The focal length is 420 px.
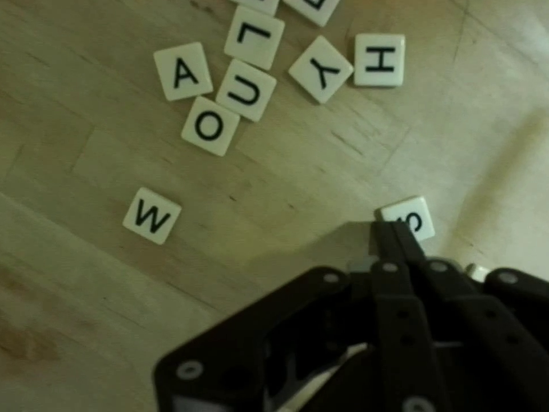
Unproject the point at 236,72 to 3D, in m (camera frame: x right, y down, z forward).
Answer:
(-0.014, -0.051, 0.163)

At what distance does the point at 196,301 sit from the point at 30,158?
0.297ft

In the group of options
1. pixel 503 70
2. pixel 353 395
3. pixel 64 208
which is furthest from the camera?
pixel 64 208

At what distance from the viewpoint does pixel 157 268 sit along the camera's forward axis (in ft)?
0.622

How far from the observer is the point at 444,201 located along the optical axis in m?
0.172

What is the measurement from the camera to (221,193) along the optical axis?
180 millimetres

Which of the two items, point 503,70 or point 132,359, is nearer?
point 503,70

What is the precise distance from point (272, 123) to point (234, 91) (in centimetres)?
1.9

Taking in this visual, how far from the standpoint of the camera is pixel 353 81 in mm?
161

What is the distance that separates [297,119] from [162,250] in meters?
0.081

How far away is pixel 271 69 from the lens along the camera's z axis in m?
0.166

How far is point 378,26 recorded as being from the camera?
0.159 meters

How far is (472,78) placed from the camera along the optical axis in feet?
0.525

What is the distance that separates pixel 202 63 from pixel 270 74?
26mm

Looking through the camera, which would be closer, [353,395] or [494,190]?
[353,395]

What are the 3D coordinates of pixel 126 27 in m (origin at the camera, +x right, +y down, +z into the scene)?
(-0.056, -0.068, 0.167)

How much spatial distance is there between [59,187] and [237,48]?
9.5cm

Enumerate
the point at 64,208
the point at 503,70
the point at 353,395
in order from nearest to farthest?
1. the point at 353,395
2. the point at 503,70
3. the point at 64,208

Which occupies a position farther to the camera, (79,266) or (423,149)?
(79,266)

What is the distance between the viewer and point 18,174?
18.5 cm

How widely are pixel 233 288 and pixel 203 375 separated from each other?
10.4 centimetres

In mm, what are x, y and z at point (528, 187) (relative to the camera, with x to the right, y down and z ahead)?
(107, -8, 168)

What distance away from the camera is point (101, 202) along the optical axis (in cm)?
18.5
